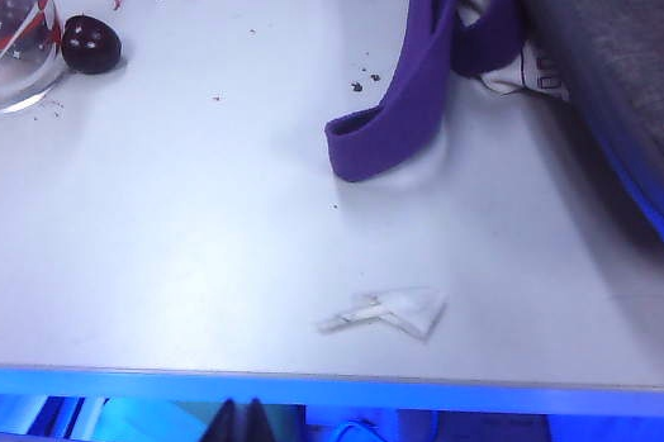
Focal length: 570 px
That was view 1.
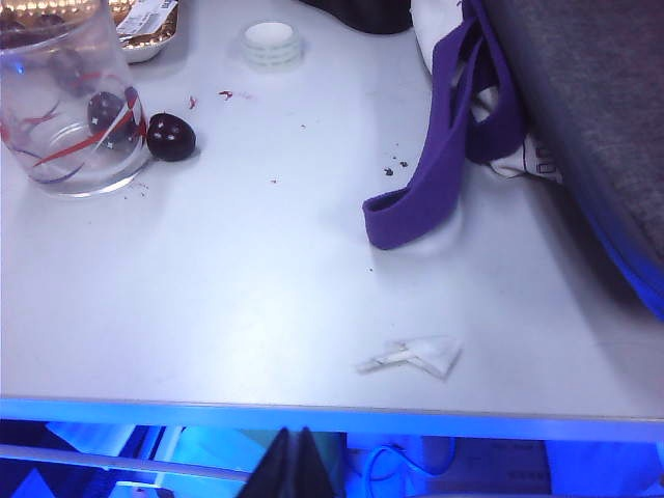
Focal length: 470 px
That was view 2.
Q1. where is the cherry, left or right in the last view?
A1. Left

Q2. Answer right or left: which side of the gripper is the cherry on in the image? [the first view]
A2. Left

